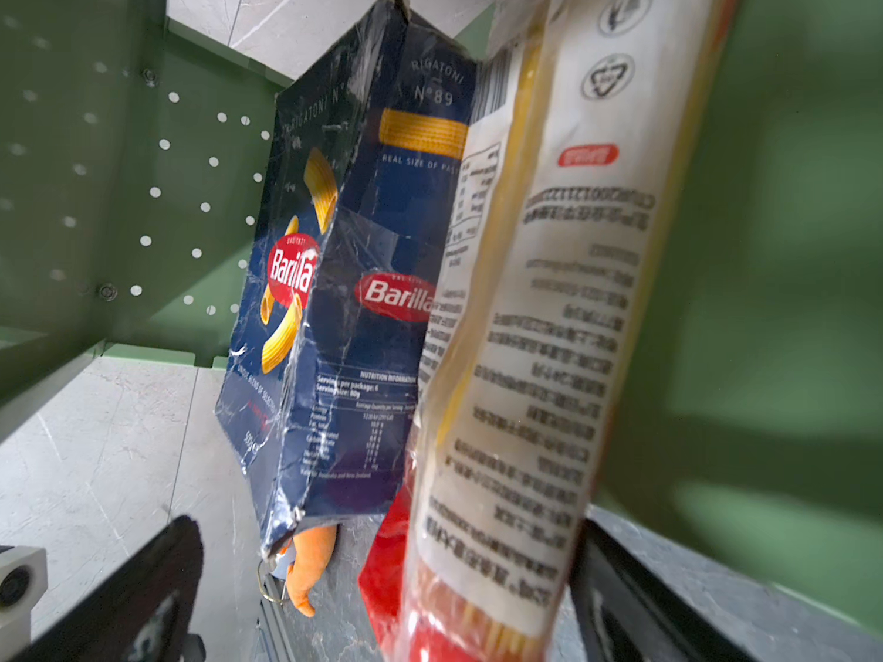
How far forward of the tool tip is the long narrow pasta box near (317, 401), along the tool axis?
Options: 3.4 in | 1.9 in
1.9 in
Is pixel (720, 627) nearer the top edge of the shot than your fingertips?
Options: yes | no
no
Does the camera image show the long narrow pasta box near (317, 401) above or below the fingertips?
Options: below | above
above
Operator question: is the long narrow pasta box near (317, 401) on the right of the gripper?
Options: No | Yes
No
